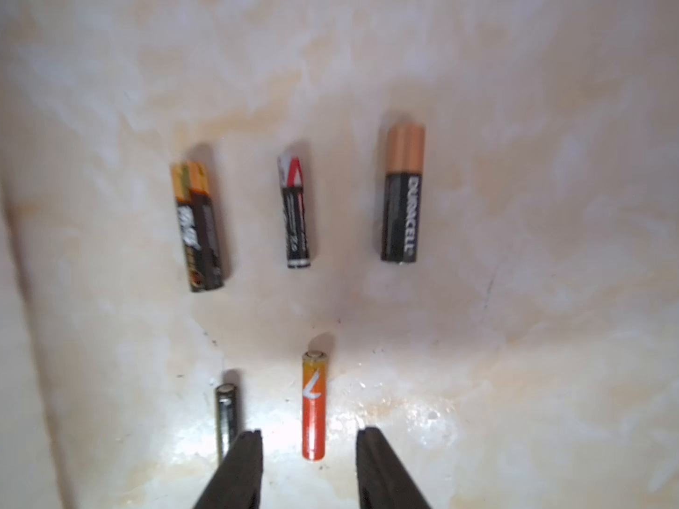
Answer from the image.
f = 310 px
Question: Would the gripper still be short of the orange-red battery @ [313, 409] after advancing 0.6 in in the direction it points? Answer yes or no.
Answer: Yes

